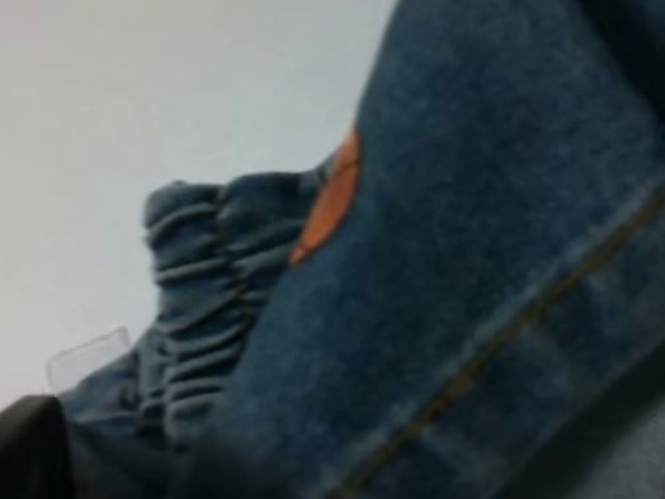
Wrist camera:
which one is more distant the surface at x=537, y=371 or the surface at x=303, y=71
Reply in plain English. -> The farther one is the surface at x=303, y=71.
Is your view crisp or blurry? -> Rather blurry
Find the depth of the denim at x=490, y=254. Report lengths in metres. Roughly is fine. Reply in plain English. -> 0.12m from the camera.
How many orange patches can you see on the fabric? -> Just one
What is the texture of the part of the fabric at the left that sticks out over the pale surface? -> It is gathered into bunched, puckered ridges.
